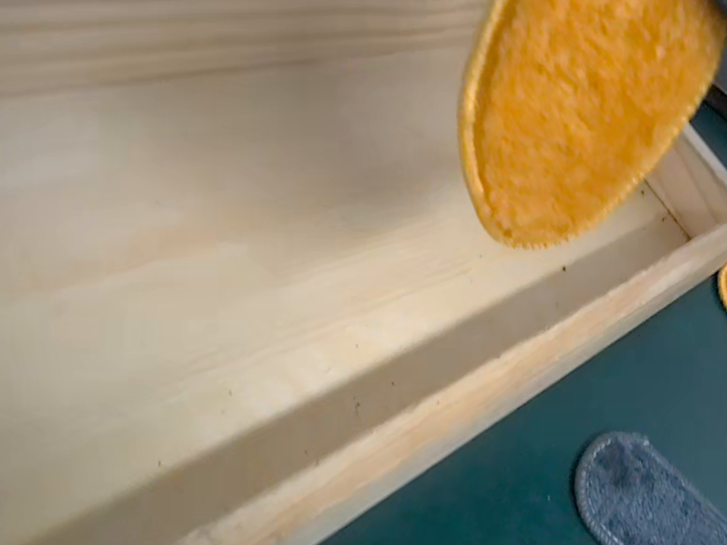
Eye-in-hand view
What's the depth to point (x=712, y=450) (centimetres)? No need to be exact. 32cm
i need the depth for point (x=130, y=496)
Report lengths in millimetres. 252mm
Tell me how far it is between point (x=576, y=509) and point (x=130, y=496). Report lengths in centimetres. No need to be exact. 18cm
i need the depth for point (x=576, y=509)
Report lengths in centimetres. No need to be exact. 28cm
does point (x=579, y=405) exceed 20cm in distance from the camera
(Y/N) Y
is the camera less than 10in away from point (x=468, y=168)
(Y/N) Y
